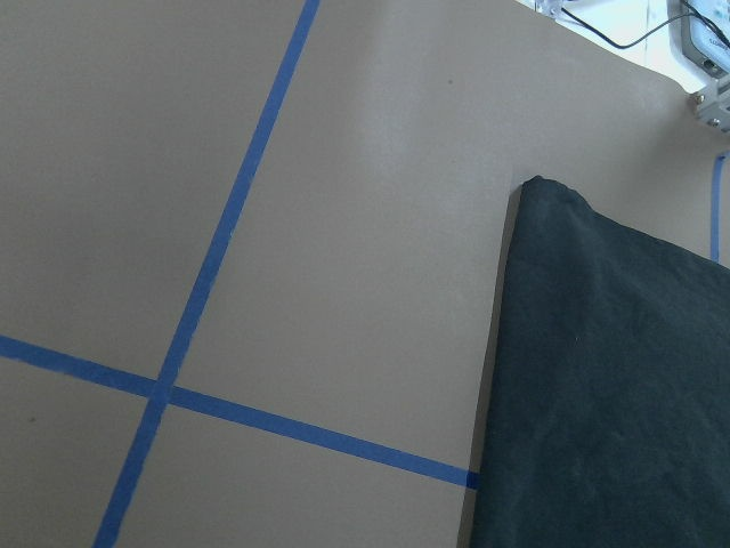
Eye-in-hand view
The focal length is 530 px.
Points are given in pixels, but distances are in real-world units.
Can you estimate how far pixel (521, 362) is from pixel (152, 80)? 12.0 inches
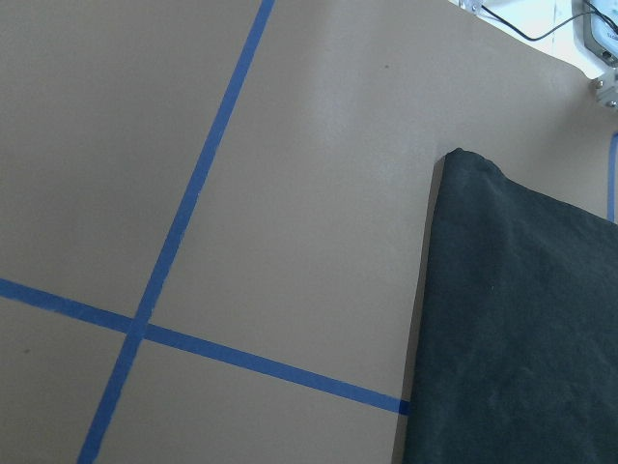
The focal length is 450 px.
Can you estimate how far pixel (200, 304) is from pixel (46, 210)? 4.5 inches
